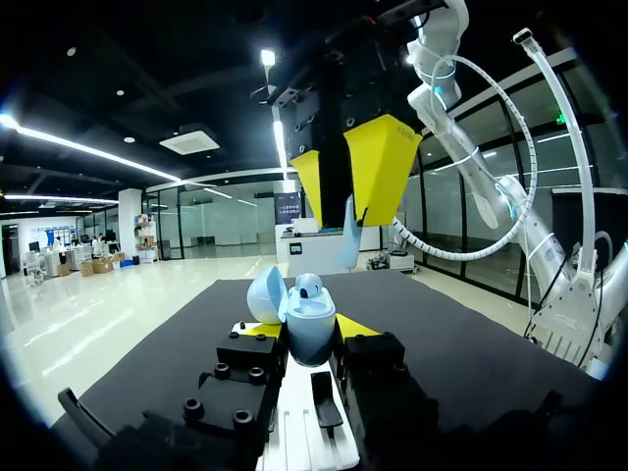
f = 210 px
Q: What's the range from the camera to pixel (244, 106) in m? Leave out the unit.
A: 2.30
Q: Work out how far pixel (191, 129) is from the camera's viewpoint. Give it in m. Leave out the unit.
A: 2.39
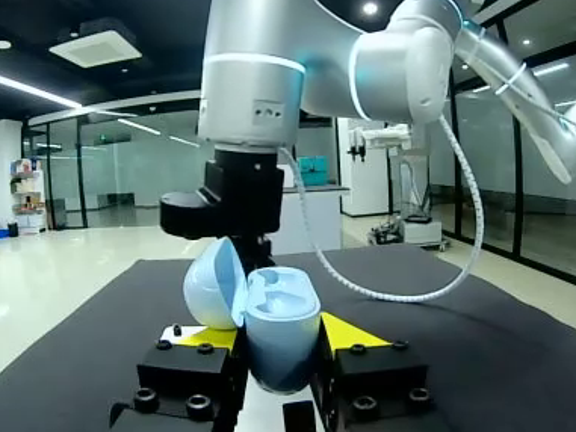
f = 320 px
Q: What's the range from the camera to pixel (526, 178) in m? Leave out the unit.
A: 2.32
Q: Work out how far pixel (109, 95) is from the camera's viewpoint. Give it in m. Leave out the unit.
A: 4.33
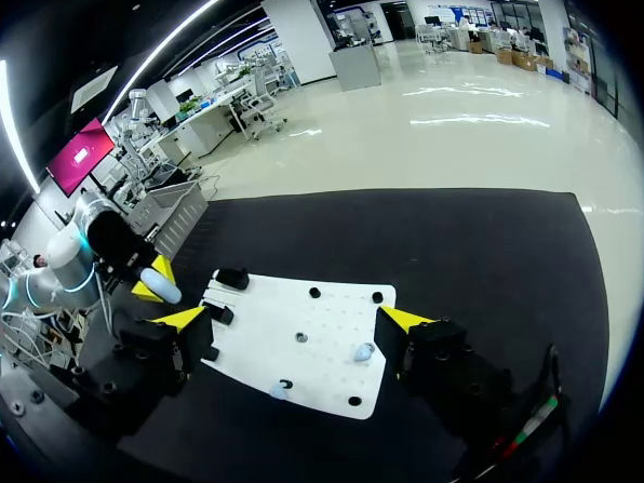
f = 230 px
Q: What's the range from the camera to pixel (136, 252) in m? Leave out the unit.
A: 0.25
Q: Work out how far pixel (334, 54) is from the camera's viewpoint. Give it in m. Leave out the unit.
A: 2.81
